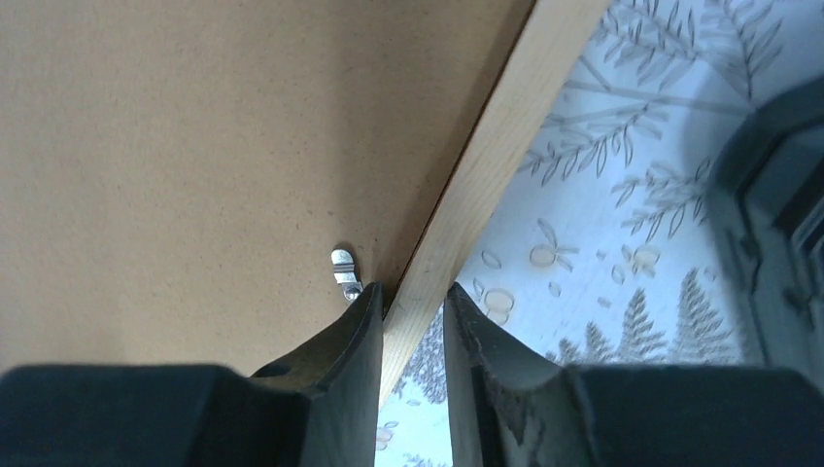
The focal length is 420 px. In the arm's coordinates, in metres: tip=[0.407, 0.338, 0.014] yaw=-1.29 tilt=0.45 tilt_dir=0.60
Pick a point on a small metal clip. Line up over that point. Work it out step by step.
Small metal clip: pixel (347, 281)
Spot straight below the gripper: (413, 290)
Error right in the picture ≈ -0.025 m
Error up in the picture ≈ 0.001 m
Picture right, in the arm's axes = (cos(yaw), sin(yaw)) = (cos(-1.29), sin(-1.29)) = (0.277, -0.961)
Picture up, in the arm's axes = (-sin(yaw), cos(yaw)) = (0.961, 0.277)
Move = error right × picture right + error up × picture up = -0.025 × (0.277, -0.961) + 0.001 × (0.961, 0.277) = (-0.006, 0.024) m
New position = tip + move = (0.407, 0.338) + (-0.006, 0.024) = (0.401, 0.362) m
Length of the move = √((-0.006)² + 0.024²) = 0.025 m
Already lined up (within 0.02 m)? 0.025 ≥ 0.02, so no
